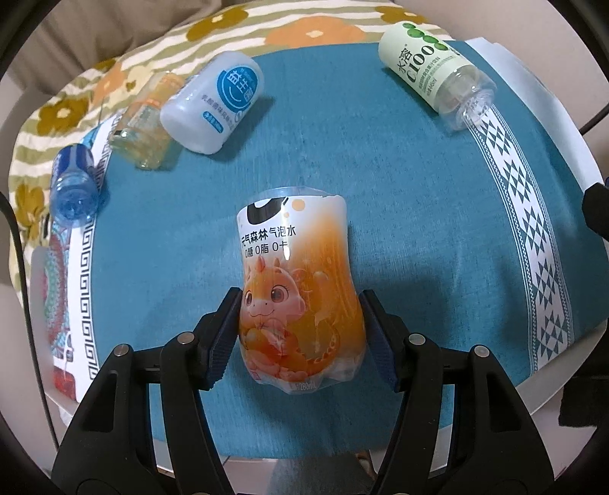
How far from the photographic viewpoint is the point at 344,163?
6.36 inches

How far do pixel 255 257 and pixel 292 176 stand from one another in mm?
86

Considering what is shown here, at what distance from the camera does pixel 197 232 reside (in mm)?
159

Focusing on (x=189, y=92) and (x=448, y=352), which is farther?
(x=189, y=92)

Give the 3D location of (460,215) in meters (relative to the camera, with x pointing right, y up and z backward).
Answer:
(0.114, 0.013, -0.142)

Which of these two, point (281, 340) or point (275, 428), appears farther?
point (275, 428)

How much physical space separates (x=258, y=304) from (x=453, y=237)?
0.441 ft

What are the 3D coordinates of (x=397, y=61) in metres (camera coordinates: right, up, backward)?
(0.084, 0.153, -0.154)

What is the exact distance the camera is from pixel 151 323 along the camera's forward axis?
0.143 metres

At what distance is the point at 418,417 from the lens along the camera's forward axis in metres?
0.041

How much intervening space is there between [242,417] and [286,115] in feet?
0.761

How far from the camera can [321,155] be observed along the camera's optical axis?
165mm

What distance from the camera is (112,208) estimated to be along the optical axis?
17.7 cm

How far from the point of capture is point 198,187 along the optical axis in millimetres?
170

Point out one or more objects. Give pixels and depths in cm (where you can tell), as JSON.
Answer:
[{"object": "green-label cup", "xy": [434, 68], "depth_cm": 12.7}, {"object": "blue cup", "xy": [74, 182]}, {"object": "clear yellowish cup", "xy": [146, 122]}, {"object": "orange dragon-print cup", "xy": [297, 289], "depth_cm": 8.3}, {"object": "white-blue cup", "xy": [214, 102], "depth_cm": 13.3}, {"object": "blue cloth", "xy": [418, 213], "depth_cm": 14.6}]

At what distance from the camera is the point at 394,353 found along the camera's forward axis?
0.221 ft

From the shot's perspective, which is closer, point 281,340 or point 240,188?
point 281,340

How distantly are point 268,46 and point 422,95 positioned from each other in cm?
55.7
